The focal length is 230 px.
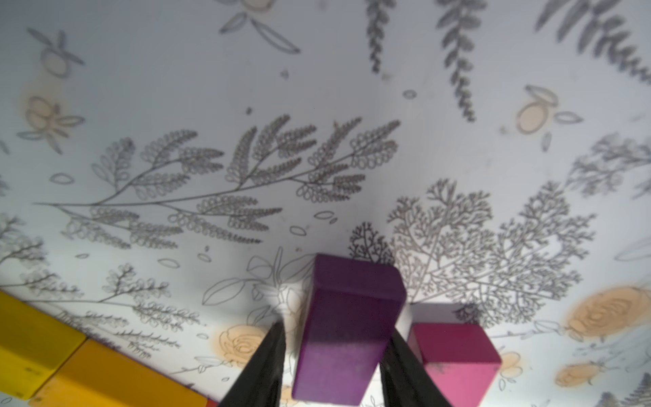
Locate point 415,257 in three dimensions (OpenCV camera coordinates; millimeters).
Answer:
(30, 18, 79)

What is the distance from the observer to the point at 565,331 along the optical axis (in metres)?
0.10

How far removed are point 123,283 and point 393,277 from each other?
0.10 m

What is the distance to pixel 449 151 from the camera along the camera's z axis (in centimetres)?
6.3

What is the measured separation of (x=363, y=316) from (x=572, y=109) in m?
0.08

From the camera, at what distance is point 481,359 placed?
3.21 inches

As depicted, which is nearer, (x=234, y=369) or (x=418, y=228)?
(x=418, y=228)

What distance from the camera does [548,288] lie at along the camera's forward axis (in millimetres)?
85

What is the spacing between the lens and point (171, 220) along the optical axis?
0.238 ft

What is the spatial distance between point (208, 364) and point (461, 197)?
123 millimetres

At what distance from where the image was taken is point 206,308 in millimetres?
89

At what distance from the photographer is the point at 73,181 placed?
0.07 metres

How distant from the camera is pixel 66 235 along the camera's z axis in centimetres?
7.5

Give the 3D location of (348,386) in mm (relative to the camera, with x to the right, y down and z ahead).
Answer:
(8, 70, 92)

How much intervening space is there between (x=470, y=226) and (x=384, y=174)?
0.03m

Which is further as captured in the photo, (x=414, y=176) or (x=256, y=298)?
(x=256, y=298)

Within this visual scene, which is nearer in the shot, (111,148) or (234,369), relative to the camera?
(111,148)

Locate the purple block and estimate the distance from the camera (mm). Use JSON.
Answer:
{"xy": [348, 317], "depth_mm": 75}

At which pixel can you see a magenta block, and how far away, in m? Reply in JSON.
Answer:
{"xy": [454, 352], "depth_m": 0.084}
